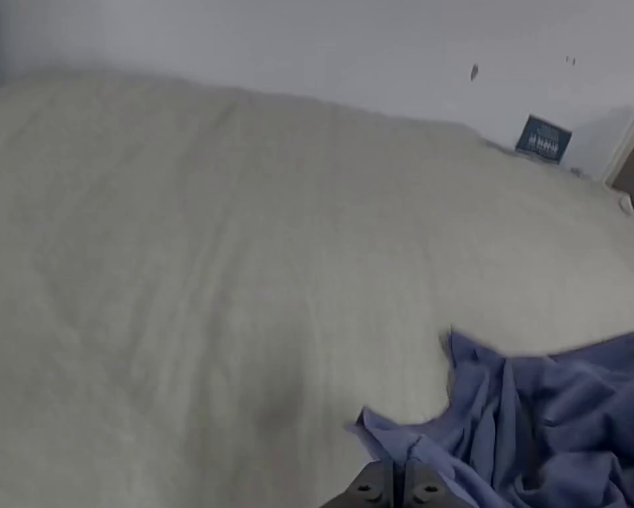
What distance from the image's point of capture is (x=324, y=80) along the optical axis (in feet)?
3.256

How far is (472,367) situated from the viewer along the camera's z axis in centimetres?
32.4

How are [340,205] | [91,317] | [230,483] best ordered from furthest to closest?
[340,205] > [91,317] > [230,483]

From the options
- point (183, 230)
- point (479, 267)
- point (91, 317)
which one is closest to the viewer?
point (91, 317)

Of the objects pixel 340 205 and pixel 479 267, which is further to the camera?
pixel 340 205

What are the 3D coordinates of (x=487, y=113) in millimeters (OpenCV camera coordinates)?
(489, -439, 1009)

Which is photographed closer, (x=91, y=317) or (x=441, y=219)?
(x=91, y=317)

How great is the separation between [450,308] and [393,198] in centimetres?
22.7

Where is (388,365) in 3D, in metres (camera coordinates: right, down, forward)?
(0.065, 0.103, 0.333)

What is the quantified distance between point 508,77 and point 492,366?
96.1 cm

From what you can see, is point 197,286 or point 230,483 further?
point 197,286

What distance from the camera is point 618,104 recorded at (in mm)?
908

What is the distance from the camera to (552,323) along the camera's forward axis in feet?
1.337

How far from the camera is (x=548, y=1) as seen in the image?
0.773 metres

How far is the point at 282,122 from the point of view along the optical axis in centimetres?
75.6

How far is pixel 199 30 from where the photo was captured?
36.25 inches

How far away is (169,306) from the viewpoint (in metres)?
0.344

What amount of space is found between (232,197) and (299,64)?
25.67 inches

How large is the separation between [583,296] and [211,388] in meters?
0.516

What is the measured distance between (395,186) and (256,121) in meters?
0.324

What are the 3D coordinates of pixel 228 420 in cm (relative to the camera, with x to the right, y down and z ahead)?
(-7.3, 12.5, 27.2)

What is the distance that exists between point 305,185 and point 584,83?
997 mm

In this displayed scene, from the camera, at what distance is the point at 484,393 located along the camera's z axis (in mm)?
295
